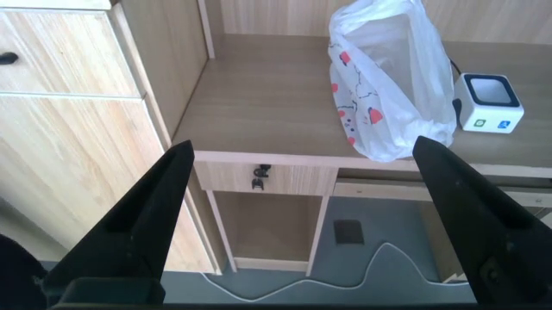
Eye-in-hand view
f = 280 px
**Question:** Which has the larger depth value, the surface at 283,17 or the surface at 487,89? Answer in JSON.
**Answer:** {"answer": "surface at 283,17"}

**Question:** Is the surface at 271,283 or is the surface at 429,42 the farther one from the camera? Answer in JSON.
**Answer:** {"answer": "surface at 271,283"}

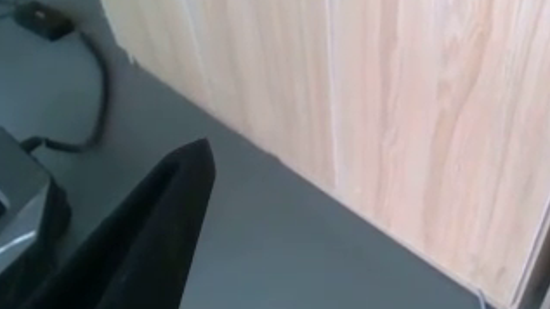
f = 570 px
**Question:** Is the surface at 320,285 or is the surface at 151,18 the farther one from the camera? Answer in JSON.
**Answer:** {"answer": "surface at 151,18"}

